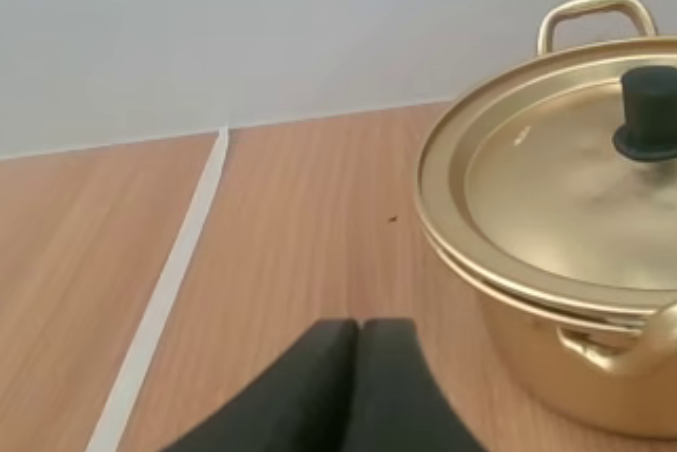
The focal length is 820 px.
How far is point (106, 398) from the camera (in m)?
0.32
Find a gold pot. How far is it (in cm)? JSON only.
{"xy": [669, 214], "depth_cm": 25.2}
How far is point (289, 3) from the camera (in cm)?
46.5
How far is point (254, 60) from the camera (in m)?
0.48
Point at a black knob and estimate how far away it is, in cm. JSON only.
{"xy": [654, 91], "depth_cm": 26.0}
